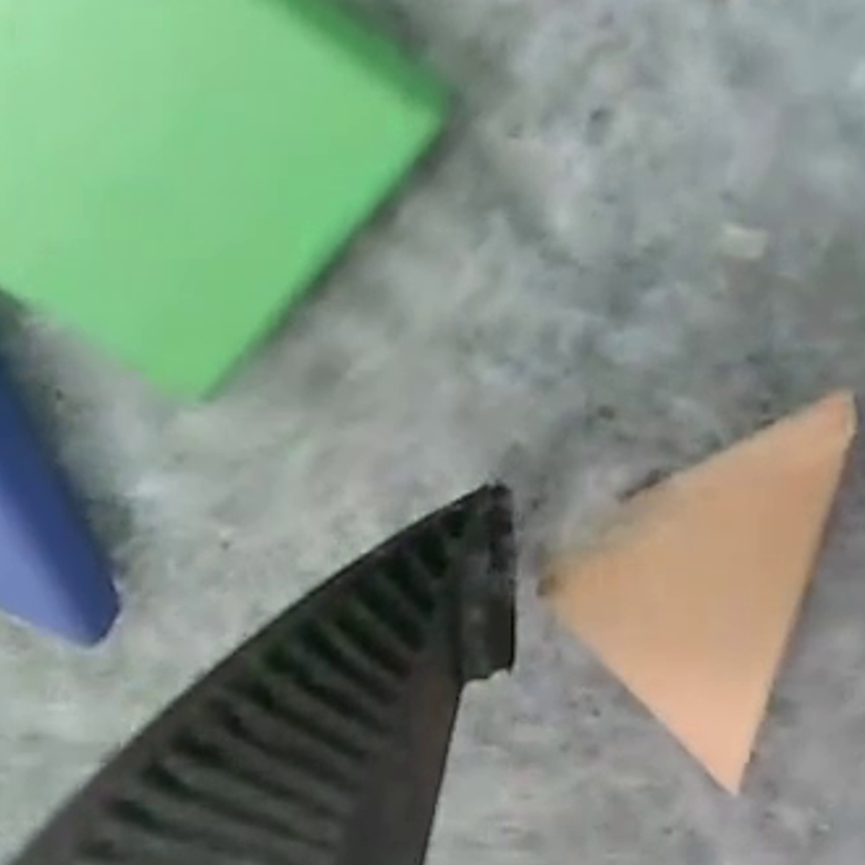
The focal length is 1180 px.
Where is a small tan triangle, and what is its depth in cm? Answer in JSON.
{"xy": [682, 598], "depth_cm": 11.9}
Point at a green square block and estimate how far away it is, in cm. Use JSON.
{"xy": [124, 114], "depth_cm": 9.3}
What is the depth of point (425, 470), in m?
0.12
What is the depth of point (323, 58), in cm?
9.0
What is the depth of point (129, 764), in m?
0.09
